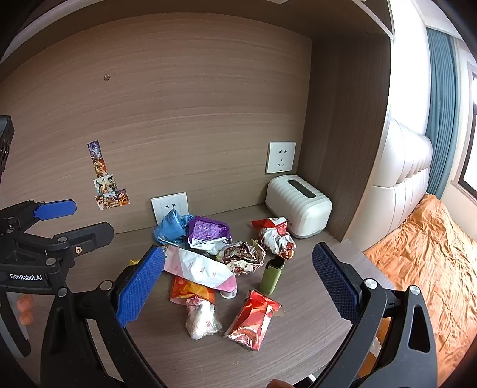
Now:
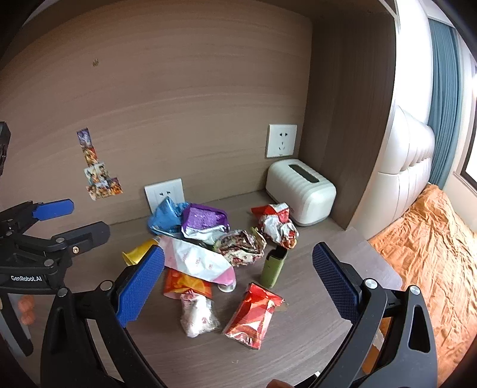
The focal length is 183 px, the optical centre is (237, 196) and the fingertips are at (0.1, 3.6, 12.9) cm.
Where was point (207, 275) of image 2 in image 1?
[210, 282]
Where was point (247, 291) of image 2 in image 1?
[248, 297]
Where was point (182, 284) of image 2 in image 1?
[187, 290]
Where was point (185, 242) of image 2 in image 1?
[191, 252]
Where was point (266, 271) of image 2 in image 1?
[265, 280]
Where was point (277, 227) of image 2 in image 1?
[275, 239]
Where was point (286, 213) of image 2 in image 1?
[284, 226]
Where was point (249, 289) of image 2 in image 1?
[250, 295]
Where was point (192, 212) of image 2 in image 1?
[197, 224]
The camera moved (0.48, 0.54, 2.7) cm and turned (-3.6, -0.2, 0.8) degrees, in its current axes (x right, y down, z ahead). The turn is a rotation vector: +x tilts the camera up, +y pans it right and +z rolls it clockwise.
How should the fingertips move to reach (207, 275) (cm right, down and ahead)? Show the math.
Same point in image 1: (210, 282)
Lens distortion: small
Corrected for the turn = (210, 282) rotated by (3.6, 0.2, -0.8) degrees = (212, 269)
Disparity in y = 269 - 275 = -6 px, too small to triangulate
Depth by eye ≈ 25.4 cm
Right of the camera ≈ -4.6 cm
Down from the camera ≈ 11.8 cm
Offset = (right, down, depth) - fingertips = (-4.6, 11.8, 25.4) - (0.1, 3.6, 12.9) = (-4.7, 8.2, 12.5) cm
Between the fingers? no
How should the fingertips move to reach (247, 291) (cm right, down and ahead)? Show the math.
Same point in image 1: (248, 297)
Lens distortion: too large to triangulate
Depth by eye ≈ 23.8 cm
Right of the camera ≈ 1.4 cm
Down from the camera ≈ 13.6 cm
Offset = (right, down, depth) - fingertips = (1.4, 13.6, 23.8) - (0.1, 3.6, 12.9) = (1.3, 10.0, 10.9) cm
Between the fingers? no
